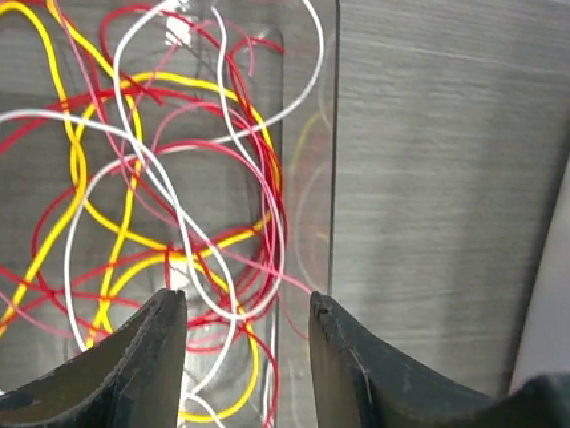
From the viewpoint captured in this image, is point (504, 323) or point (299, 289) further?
point (504, 323)

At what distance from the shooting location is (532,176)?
0.339 meters

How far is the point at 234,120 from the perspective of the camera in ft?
0.847

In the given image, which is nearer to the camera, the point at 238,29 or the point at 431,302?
the point at 238,29

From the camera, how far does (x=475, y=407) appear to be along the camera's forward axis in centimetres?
6.7

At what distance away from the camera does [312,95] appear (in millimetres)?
283

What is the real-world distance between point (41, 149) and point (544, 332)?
0.979 ft

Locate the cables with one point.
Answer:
(124,185)

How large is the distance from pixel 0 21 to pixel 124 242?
112 mm

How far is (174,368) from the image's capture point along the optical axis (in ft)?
0.407

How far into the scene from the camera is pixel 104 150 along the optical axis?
0.243m

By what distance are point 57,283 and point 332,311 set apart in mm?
164

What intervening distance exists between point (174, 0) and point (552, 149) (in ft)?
0.818

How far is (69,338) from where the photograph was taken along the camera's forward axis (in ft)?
0.798

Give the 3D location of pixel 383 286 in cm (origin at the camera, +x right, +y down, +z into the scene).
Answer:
(5.7, 4.2, 30.6)

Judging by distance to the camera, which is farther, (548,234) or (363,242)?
(548,234)

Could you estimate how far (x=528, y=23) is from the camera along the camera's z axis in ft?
1.081

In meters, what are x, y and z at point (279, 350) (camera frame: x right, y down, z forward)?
(-0.003, 0.075, 0.285)
